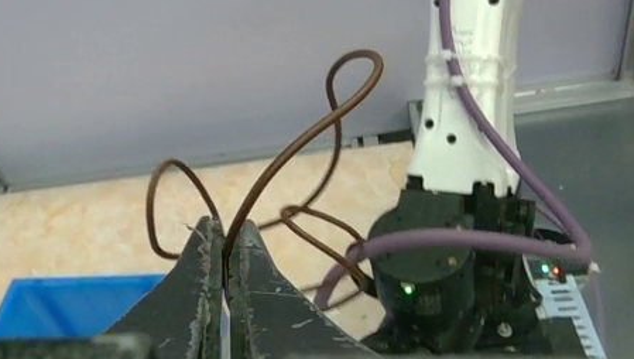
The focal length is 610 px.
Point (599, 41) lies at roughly 871 mm from the camera.
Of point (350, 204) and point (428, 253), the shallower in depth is point (428, 253).
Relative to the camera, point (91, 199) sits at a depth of 909 mm.
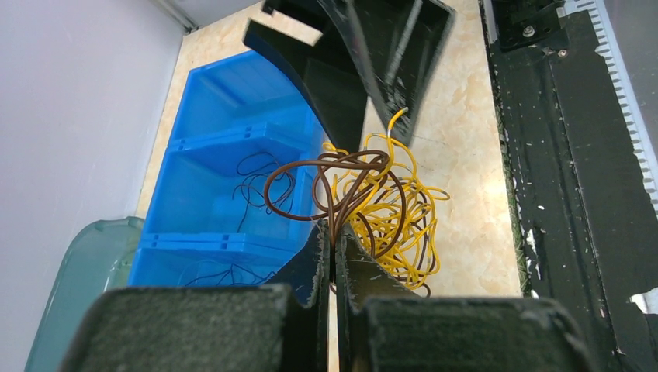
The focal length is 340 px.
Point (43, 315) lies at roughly 583 mm from the camera.
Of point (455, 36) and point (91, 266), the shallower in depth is point (455, 36).
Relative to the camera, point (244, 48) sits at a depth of 732 mm.
